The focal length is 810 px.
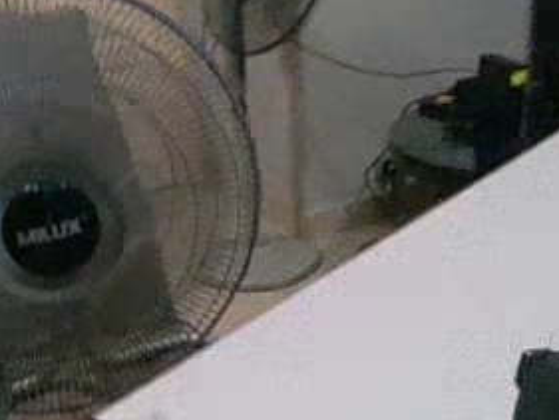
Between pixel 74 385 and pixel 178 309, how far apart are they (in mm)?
161

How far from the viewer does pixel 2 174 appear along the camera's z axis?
76.0 cm

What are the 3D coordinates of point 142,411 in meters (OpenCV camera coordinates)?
(-0.084, 0.123, 0.484)

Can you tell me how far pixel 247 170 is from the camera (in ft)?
2.764

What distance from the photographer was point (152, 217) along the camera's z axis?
83.8 cm

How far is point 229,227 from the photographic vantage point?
2.834 ft

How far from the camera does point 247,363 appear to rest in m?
0.523

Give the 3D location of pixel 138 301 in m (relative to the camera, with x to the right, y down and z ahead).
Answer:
(-0.154, 0.100, 0.868)

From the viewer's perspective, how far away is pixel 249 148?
0.835 m

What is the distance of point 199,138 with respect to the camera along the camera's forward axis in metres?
0.836

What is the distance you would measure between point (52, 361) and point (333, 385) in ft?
1.628

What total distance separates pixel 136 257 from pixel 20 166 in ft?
0.497

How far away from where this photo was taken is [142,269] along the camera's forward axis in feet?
2.778

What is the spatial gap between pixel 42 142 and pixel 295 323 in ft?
1.147

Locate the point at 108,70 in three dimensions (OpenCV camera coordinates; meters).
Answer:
(-0.169, -0.136, 0.800)

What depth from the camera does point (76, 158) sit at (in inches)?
31.05
